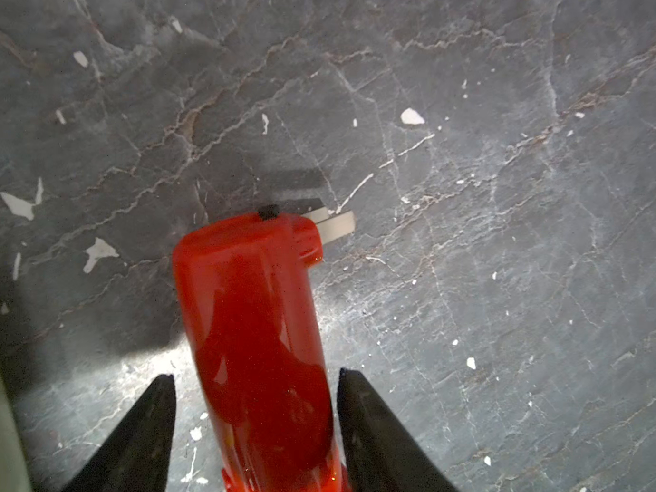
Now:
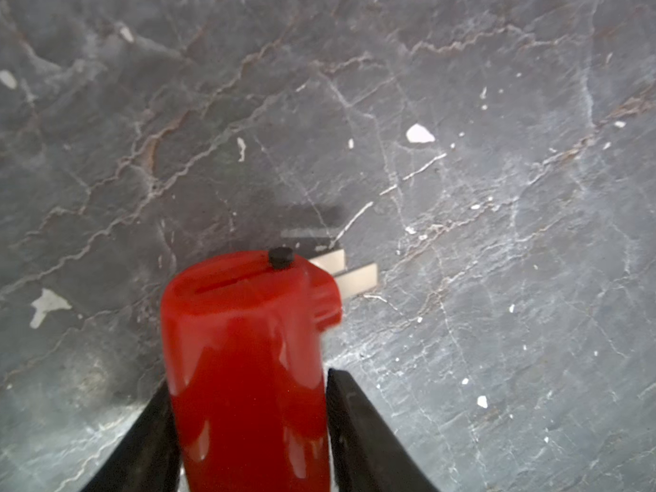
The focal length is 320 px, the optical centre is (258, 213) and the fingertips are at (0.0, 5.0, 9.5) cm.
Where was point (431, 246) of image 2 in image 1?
[423, 215]
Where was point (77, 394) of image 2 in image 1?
[118, 336]
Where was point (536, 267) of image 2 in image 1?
[514, 238]
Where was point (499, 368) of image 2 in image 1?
[485, 331]
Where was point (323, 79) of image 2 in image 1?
[333, 67]
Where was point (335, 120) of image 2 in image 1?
[342, 102]
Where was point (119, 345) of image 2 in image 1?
[156, 292]
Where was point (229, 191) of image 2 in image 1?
[254, 159]
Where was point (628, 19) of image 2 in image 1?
[581, 27]
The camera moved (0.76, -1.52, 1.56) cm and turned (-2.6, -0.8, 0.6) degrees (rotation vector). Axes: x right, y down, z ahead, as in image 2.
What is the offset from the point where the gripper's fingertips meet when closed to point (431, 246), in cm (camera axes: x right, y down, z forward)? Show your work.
Same point in image 1: (423, 215)
Lens distortion: small
With the camera's turn undone = (423, 215) rotated by (2.6, 0.8, -0.6) degrees = (429, 199)
Shift in y = 199 - 246 = -47 px
Pixels from centre = 199 - 213 = -14 px
Depth = (focal length · move down - pixels from centre · move ahead) / shift = (320 · (-1.52) - (-14) · 1.56) / (-47) = (-486.4 - (-21.84)) / (-47) = -464.56 / (-47) = 9.9 cm
Right of the camera = (x - centre x) · depth / focal length = (431 - 258) · 9.9 / 320 = 5.4 cm
Down from the camera = (y - centre y) · depth / focal length = (246 - 213) · 9.9 / 320 = 1.0 cm
Offset = (right, down, depth) - fingertips = (5.4, 1.0, 9.9) - (0.0, 5.0, 9.5) = (5.4, -4.0, 0.4) cm
Is that point where the fingertips would close? no
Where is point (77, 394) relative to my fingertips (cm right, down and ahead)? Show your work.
Same point in image 1: (118, 336)
Lens distortion: small
With the camera's turn undone = (118, 336) rotated by (2.6, 0.8, -0.6) degrees = (127, 320)
Shift in y = 320 - 394 = -74 px
Pixels from centre = 320 - 213 = 107 px
Depth = (focal length · move down - pixels from centre · move ahead) / shift = (320 · (-1.52) - 107 · 1.56) / (-74) = (-486.4 - 166.92) / (-74) = -653.32 / (-74) = 8.8 cm
Right of the camera ≈ -5.0 cm
Down from the camera ≈ 4.7 cm
Offset = (right, down, depth) - fingertips = (-5.0, 4.7, 8.8) - (0.0, 5.0, 9.5) = (-5.0, -0.3, -0.7) cm
Is that point where the fingertips would close? no
